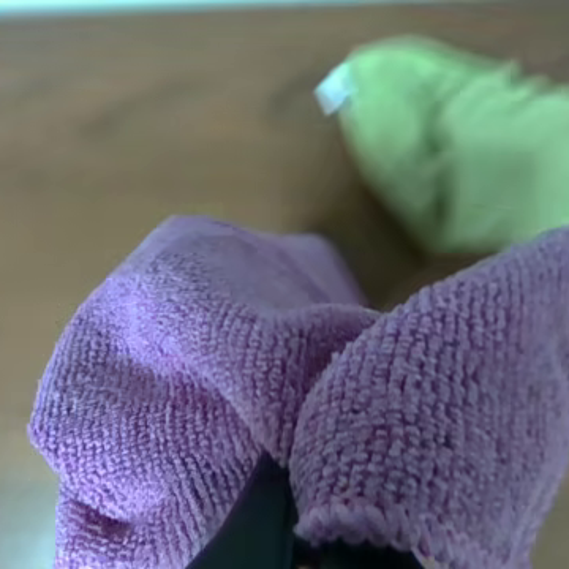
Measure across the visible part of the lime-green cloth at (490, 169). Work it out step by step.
True span: about 12.7 cm
Edge pixels: (468, 250), (518, 72)
Span in the image = sqrt((518 - 468)^2 + (250 - 72)^2) = 185 px
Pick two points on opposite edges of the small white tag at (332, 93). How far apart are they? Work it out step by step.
True span: about 2.8 cm
Edge pixels: (321, 105), (350, 76)
Span in the image = sqrt((350 - 321)^2 + (105 - 76)^2) = 41 px
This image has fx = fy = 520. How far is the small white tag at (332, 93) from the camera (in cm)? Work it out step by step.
Depth = focal length * true span / span in the image = 520 * 2.8 / 41 = 35.5 cm
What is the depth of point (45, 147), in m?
0.376
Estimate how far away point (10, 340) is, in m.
0.352
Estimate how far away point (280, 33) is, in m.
0.378
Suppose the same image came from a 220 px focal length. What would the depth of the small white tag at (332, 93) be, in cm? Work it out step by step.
Depth = focal length * true span / span in the image = 220 * 2.8 / 41 = 15.0 cm
